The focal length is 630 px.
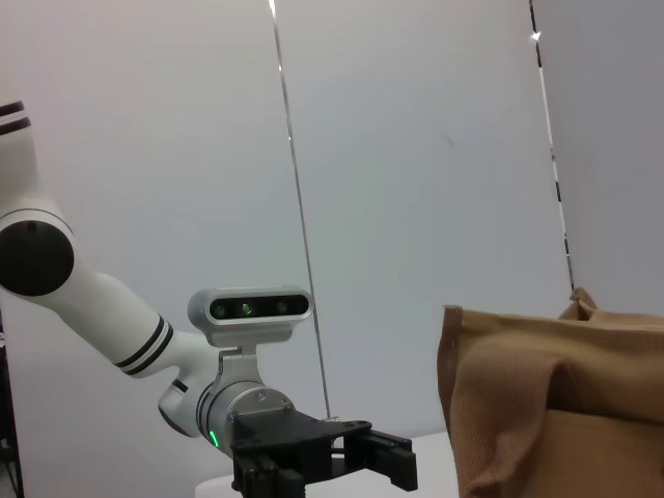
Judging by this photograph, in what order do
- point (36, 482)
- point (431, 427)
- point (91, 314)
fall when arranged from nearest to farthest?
1. point (91, 314)
2. point (36, 482)
3. point (431, 427)

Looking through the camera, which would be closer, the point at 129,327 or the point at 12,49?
the point at 129,327

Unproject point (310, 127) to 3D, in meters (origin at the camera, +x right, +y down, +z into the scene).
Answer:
(-0.040, -0.174, 0.884)

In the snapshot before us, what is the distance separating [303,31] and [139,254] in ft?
1.26

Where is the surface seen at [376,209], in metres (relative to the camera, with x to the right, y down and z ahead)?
(0.053, -0.059, 0.899)

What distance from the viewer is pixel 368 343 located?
0.89 meters

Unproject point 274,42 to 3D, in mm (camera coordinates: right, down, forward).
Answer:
(-90, -290, 879)

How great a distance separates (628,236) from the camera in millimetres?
846

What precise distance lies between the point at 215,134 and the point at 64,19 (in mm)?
236

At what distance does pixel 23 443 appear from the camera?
0.77 metres

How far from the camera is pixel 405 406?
0.90 m

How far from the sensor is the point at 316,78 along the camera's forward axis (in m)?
0.89

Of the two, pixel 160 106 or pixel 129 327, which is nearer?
pixel 129 327

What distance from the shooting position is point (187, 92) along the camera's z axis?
2.783ft

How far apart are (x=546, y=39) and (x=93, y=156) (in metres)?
0.67

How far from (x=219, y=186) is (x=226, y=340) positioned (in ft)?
1.32

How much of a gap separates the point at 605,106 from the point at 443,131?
0.22 m

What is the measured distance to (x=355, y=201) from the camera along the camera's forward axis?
0.89 metres

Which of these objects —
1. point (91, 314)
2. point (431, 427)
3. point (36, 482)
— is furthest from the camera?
point (431, 427)

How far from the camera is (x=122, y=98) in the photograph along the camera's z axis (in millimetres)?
829

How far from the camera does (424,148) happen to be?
0.92 metres

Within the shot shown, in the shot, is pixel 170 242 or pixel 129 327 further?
pixel 170 242

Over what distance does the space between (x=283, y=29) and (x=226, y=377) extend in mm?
563
